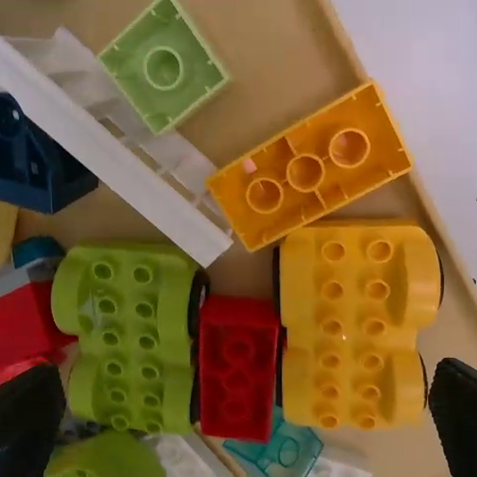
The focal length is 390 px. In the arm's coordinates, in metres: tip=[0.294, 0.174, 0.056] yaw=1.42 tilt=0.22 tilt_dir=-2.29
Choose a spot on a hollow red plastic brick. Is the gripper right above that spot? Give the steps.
Hollow red plastic brick: pixel (238, 327)
Where the gripper would land: (275, 283)
Error right in the picture ~ -0.014 m
Error up in the picture ~ -0.019 m
Picture right, in the arm's axes = (cos(yaw), sin(yaw)) = (cos(1.42), sin(1.42)) = (0.150, 0.989)
Picture up, in the arm's axes = (-sin(yaw), cos(yaw)) = (-0.989, 0.150)
Move = error right * picture right + error up * picture up = -0.014 * (0.150, 0.989) + (-0.019) * (-0.989, 0.150) = (0.017, -0.017) m
Goal = tip + move = (0.294, 0.174) + (0.017, -0.017) = (0.311, 0.157) m
Length of the move = sqrt(0.017**2 + (-0.017)**2) = 0.024 m
Lined up (within 0.02 m)? 0.024 >= 0.02, so no
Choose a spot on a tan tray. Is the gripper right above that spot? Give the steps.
Tan tray: pixel (289, 59)
Where the gripper would land: (275, 283)
Error right in the picture ~ 0.002 m
Error up in the picture ~ 0.081 m
Picture right, in the arm's axes = (cos(yaw), sin(yaw)) = (cos(1.42), sin(1.42)) = (0.150, 0.989)
Picture up, in the arm's axes = (-sin(yaw), cos(yaw)) = (-0.989, 0.150)
Move = error right * picture right + error up * picture up = 0.002 * (0.150, 0.989) + 0.081 * (-0.989, 0.150) = (-0.080, 0.014) m
Goal = tip + move = (0.294, 0.174) + (-0.080, 0.014) = (0.214, 0.188) m
Length of the move = sqrt((-0.080)**2 + 0.014**2) = 0.081 m
Lined up (within 0.02 m)? 0.081 >= 0.02, so no
